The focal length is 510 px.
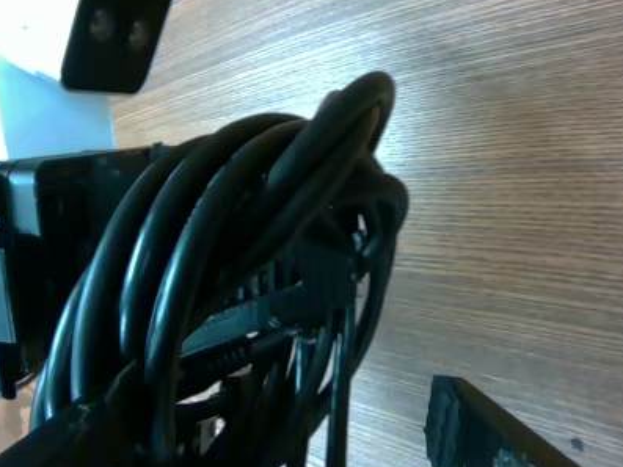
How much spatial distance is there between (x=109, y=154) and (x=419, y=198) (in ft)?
0.58

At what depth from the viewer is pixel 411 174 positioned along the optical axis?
0.28m

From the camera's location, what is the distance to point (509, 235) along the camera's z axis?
0.807 ft

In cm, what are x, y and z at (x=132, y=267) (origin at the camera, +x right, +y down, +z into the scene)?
(-3.3, 0.6, 9.4)

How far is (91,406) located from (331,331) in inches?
3.02

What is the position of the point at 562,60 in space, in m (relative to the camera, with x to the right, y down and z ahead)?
(0.113, -0.079, 0.231)

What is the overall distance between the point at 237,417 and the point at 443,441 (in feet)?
0.18

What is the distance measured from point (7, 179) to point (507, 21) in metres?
0.23

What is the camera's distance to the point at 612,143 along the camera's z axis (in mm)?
219

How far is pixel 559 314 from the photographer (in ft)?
0.76

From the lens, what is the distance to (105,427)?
79 mm

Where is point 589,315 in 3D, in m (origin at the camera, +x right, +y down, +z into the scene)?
(0.119, 0.035, 0.225)

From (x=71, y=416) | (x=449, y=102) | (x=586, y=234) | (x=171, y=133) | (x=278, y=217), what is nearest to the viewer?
(x=71, y=416)

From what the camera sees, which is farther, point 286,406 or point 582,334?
point 582,334

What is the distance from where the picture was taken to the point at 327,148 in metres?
0.10

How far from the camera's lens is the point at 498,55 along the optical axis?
24.9 cm

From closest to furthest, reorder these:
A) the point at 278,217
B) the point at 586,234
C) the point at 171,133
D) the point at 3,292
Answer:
the point at 278,217, the point at 3,292, the point at 586,234, the point at 171,133

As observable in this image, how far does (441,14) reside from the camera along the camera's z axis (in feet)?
0.88

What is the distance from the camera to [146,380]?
91 mm

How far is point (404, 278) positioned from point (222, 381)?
0.17 m

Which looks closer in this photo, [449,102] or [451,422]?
[451,422]

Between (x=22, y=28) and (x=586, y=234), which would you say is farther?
(x=586, y=234)

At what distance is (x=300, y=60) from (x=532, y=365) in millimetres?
225
